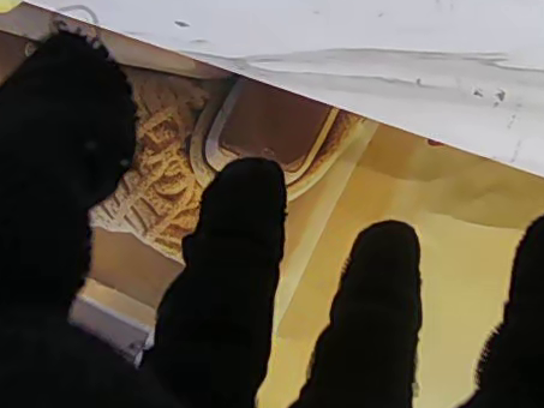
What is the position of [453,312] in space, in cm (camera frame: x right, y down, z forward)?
(13.7, 8.0, 50.2)

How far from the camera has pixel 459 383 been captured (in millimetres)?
488

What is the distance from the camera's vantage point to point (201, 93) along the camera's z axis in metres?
0.621

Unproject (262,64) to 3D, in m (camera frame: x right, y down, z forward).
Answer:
(-0.006, -0.100, 0.457)

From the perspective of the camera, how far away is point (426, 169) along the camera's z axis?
0.539 m

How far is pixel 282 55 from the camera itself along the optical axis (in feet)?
1.406

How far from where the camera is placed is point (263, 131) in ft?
1.915

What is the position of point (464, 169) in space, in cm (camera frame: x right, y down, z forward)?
(15.7, -2.9, 53.1)

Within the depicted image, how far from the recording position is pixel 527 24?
0.282 metres

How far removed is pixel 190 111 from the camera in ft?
2.015

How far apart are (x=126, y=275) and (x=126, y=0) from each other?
0.234 meters

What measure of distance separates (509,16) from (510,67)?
45 mm

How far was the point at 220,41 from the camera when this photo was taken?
450mm

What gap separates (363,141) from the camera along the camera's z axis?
0.560 meters

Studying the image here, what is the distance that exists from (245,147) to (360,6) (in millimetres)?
269
